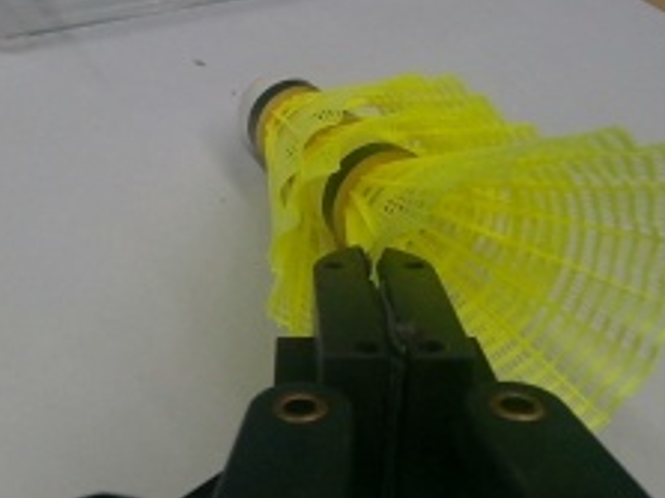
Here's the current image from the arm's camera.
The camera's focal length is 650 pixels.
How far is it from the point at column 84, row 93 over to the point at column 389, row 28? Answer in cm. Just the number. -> 13.2
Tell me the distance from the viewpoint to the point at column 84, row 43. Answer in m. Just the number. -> 0.236
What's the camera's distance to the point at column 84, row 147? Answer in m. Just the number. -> 0.200
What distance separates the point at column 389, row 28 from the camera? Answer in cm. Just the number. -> 28.0
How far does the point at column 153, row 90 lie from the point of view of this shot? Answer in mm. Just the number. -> 225
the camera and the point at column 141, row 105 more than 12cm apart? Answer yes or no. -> yes
